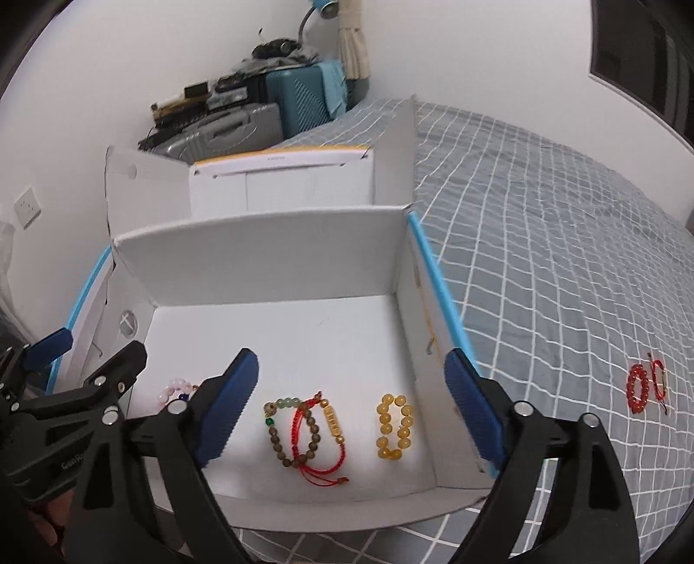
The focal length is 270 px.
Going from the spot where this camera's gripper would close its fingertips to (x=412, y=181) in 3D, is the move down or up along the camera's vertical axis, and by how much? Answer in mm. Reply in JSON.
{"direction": "up", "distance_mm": 130}

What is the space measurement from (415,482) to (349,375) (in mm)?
122

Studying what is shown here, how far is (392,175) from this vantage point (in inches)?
12.11

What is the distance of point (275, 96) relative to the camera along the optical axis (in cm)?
73.4

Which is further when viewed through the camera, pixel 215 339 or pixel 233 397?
pixel 215 339

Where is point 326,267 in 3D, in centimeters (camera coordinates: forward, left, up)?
(27.8, 2.9, 1.6)

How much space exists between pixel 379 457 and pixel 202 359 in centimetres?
20.9

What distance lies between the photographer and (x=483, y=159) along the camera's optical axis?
675mm

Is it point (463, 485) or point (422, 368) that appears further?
point (422, 368)

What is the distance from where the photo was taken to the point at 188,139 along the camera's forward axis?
20.71 inches

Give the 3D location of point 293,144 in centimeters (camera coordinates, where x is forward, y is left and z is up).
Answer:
(71.5, 18.5, 41.7)

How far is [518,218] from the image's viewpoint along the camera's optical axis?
1.542ft

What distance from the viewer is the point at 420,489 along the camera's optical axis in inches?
6.80

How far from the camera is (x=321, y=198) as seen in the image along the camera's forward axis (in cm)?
44.1

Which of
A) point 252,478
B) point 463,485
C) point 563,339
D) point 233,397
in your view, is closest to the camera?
point 233,397

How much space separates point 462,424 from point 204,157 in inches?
30.67

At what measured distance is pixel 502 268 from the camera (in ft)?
1.146

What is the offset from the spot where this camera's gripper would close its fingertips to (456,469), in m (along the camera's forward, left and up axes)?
(0.014, -0.070, -0.093)

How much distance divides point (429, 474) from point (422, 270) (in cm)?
17.7

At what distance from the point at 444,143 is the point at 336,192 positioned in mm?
523

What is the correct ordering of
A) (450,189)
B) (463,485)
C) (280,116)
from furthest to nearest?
(280,116) → (450,189) → (463,485)

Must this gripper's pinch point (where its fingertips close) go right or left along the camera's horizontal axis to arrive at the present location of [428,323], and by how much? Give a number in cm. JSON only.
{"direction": "right", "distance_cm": 5.6}

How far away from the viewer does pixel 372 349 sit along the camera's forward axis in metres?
0.269

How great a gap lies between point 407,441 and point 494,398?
16.6 centimetres

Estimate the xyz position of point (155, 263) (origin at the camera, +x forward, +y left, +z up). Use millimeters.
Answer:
(243, 228, 22)

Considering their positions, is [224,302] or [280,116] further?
[280,116]

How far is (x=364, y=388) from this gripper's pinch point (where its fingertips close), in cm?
12.8
